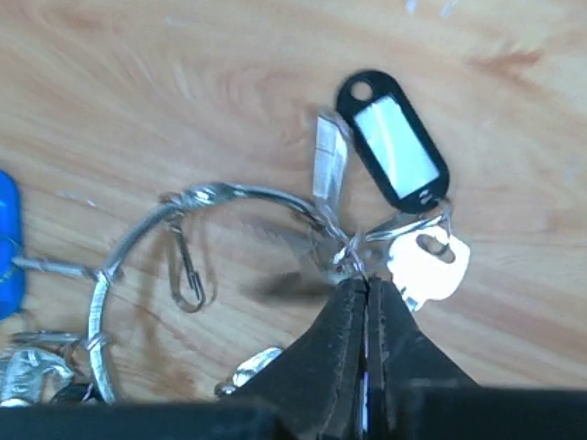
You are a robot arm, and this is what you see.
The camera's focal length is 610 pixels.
The black tag has a width of 2.2 cm.
The real-world distance between the bare silver key at pixel (425, 267) and the black tag at pixel (394, 143) is approximately 4.1 cm.
Along its longest axis, the black tag measures 4.9 cm.
